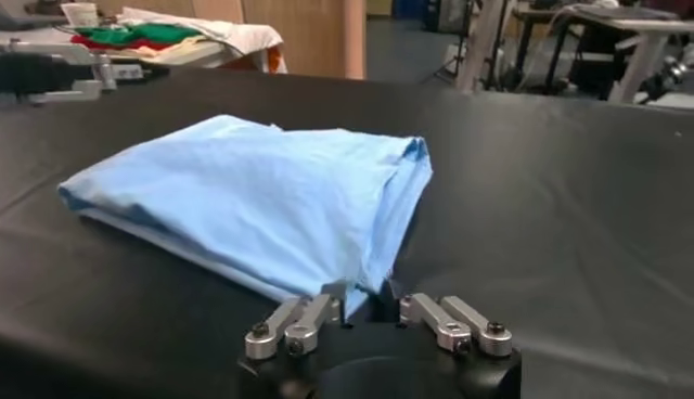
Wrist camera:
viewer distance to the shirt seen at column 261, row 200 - 27 centimetres
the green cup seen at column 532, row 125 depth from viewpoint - not in view
